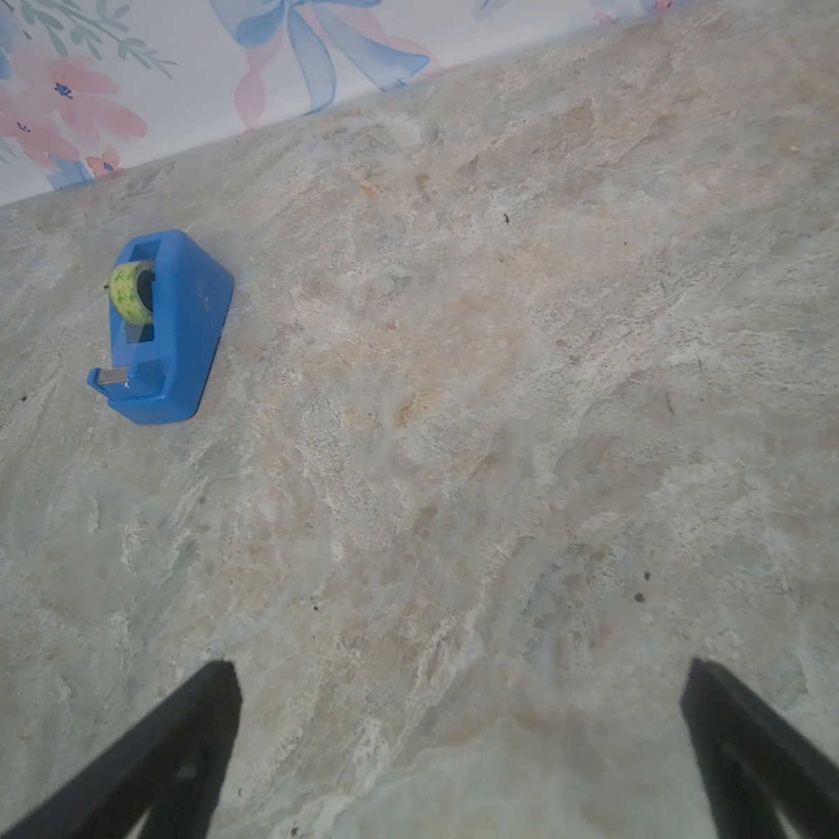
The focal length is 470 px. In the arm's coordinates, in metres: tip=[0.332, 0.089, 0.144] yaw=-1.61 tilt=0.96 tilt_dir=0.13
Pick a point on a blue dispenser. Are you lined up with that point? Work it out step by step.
Blue dispenser: at (150, 386)
Where the gripper would land if lowered vertically: (539, 683)
Gap right in the image ≈ -0.228 m
Gap up in the image ≈ 0.149 m
Image right, in the arm's axes = (cos(yaw), sin(yaw)) = (cos(-1.61), sin(-1.61)) = (-0.039, -0.999)
Image up, in the arm's axes = (-sin(yaw), cos(yaw)) = (0.999, -0.039)
Move = gap right · image right + gap up · image up = -0.228 · (-0.039, -0.999) + 0.149 · (0.999, -0.039) = (0.158, 0.222) m
Target = tip + move = (0.332, 0.089) + (0.158, 0.222) = (0.490, 0.311) m
Length of the move = √(0.158² + 0.222²) = 0.272 m
Lined up (within 0.02 m)? 0.272 ≥ 0.02, so no
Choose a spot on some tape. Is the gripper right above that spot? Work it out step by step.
Tape: at (131, 277)
Where the gripper would land if lowered vertically: (539, 683)
Gap right in the image ≈ -0.236 m
Gap up in the image ≈ 0.208 m
Image right, in the arm's axes = (cos(yaw), sin(yaw)) = (cos(-1.61), sin(-1.61)) = (-0.039, -0.999)
Image up, in the arm's axes = (-sin(yaw), cos(yaw)) = (0.999, -0.039)
Move = gap right · image right + gap up · image up = -0.236 · (-0.039, -0.999) + 0.208 · (0.999, -0.039) = (0.217, 0.228) m
Target = tip + move = (0.332, 0.089) + (0.217, 0.228) = (0.549, 0.317) m
Length of the move = √(0.217² + 0.228²) = 0.315 m
Lined up (within 0.02 m)? 0.315 ≥ 0.02, so no
